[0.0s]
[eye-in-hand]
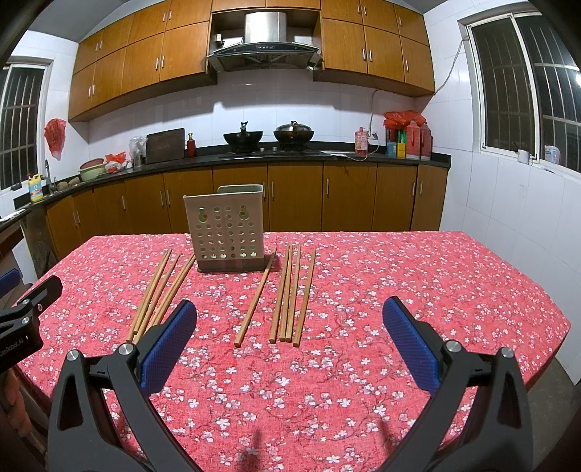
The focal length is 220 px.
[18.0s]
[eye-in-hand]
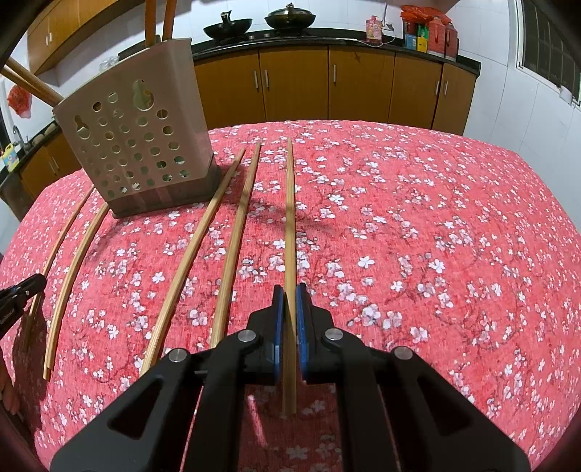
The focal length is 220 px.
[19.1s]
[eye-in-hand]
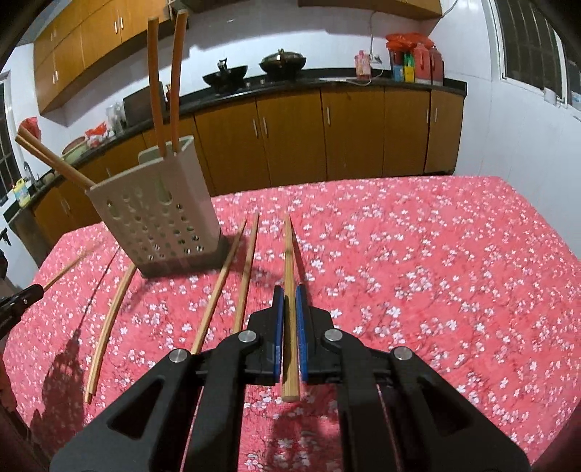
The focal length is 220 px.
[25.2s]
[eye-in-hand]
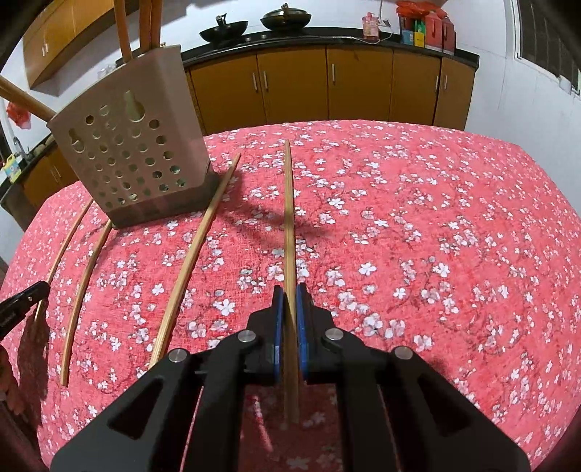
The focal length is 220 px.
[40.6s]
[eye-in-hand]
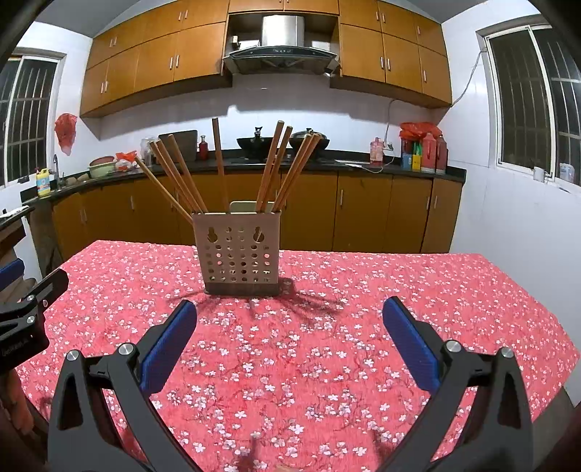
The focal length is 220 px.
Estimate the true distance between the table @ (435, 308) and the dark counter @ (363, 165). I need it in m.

~1.432 metres.

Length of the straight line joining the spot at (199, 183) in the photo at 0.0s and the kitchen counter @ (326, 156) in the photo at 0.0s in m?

~0.887 metres.

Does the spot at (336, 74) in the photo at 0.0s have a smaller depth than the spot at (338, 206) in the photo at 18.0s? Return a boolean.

False

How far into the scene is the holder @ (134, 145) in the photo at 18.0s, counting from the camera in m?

~0.137 metres.

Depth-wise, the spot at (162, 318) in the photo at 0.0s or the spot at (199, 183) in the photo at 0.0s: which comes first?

The spot at (162, 318) in the photo at 0.0s.

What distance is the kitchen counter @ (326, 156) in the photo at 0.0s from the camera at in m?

~1.441 metres.

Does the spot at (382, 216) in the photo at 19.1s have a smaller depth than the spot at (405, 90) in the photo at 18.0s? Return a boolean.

True

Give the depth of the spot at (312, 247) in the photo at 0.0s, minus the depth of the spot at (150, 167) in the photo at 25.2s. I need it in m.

0.335 metres.

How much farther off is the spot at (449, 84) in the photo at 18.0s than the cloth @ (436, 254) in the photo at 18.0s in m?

~0.819 metres.

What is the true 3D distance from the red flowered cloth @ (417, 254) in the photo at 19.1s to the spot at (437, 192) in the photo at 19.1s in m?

~0.177 metres.

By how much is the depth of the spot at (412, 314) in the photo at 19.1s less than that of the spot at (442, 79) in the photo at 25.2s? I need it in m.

0.770 metres.

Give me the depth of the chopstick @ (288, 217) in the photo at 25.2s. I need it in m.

~0.170 metres.

